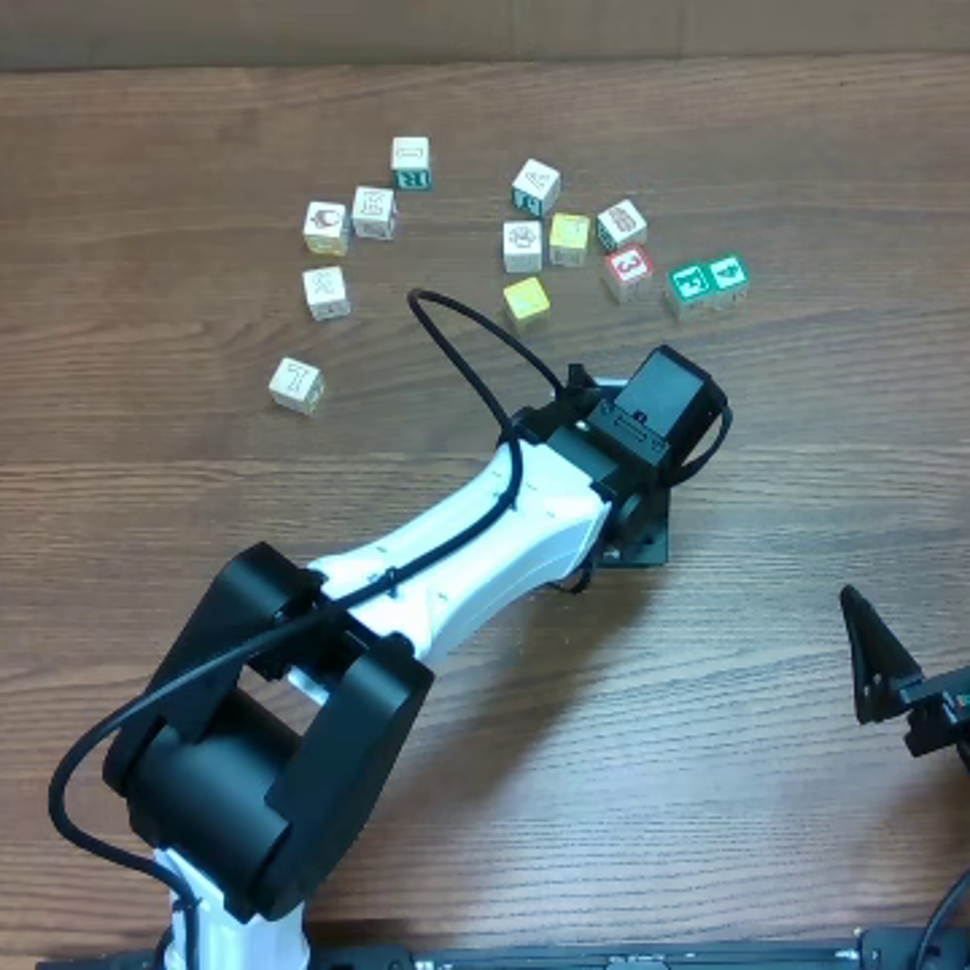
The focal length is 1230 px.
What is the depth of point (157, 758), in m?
0.479
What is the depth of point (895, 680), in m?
0.679
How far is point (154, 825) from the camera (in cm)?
49.2
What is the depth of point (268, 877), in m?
0.466
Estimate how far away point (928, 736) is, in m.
0.693
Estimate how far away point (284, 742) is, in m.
0.495
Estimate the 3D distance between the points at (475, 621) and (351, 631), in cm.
8.2
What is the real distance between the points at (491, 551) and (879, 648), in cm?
26.7
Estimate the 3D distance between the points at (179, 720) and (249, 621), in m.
0.050
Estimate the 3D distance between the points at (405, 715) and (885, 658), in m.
0.334
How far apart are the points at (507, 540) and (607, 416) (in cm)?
16.9
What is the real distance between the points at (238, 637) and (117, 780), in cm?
8.1
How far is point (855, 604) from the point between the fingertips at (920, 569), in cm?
5.4
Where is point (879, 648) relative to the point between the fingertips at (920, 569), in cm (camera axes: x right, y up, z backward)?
-3.8, -4.1, 5.5
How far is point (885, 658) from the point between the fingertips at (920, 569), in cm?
8.5
